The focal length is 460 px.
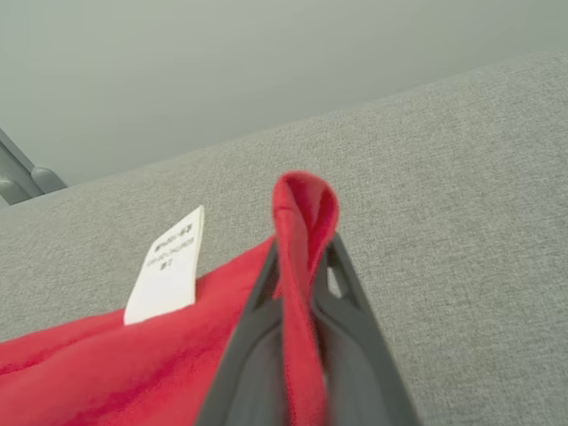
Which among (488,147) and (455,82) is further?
(455,82)

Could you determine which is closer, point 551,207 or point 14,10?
point 551,207

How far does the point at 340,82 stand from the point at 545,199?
0.396 meters

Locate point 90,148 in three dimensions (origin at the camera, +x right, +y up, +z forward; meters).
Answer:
(-0.290, 0.096, 0.679)

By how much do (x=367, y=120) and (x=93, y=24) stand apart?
40.1cm

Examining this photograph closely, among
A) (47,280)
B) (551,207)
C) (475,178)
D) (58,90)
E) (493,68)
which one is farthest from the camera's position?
(58,90)

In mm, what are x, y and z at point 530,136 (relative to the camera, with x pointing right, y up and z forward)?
(137, 43, 247)

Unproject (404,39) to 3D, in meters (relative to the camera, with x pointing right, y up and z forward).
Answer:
(0.141, 0.203, 0.522)

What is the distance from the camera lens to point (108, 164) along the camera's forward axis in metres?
0.697

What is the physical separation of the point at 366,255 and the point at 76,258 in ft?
0.626

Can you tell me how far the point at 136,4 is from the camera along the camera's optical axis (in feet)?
1.707

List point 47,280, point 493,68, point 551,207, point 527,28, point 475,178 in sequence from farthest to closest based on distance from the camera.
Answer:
point 527,28
point 493,68
point 47,280
point 475,178
point 551,207

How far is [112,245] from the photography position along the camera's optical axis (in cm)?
29.3

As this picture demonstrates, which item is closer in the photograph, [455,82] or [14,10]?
[455,82]

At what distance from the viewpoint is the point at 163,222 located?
293mm

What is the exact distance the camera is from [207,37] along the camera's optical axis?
1.782ft

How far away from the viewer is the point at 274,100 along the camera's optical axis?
0.597 meters

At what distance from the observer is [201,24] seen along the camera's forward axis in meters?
0.532

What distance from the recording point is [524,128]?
0.253 m

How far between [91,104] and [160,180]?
0.355 m

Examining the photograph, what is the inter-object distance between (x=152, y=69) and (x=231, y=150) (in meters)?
0.306

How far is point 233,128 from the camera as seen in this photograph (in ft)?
2.079

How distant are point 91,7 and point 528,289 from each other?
549mm
